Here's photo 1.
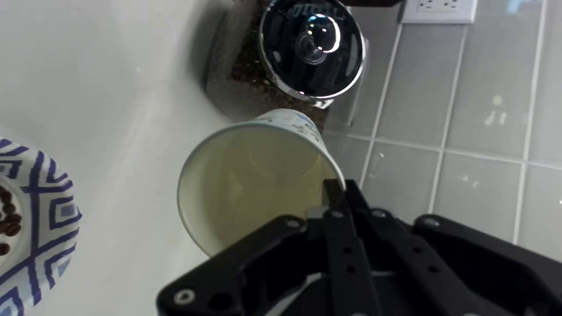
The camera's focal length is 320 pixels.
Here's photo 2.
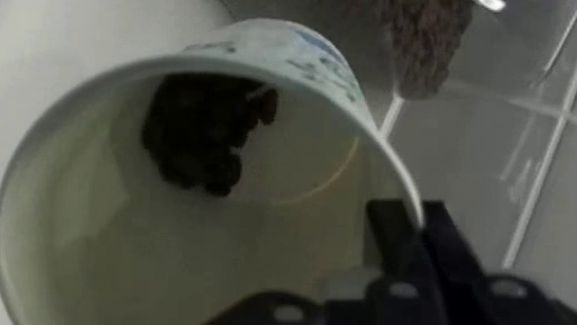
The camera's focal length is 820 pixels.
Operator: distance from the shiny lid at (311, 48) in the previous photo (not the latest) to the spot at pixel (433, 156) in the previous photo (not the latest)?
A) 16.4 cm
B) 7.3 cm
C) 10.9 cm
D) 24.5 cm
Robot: D
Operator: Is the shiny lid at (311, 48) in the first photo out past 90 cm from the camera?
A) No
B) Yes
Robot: A
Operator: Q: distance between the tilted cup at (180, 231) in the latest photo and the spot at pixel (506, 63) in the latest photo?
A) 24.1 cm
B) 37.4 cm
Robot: B
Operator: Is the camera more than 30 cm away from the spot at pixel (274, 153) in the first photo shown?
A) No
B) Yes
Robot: A
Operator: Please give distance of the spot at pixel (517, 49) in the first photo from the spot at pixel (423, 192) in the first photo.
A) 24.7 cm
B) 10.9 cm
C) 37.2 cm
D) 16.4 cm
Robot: A
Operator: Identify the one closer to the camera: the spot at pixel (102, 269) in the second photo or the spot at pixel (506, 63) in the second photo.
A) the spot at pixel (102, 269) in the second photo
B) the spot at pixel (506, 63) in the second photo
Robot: A
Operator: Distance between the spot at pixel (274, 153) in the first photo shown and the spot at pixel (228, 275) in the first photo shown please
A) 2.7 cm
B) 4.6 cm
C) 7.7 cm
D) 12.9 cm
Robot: D
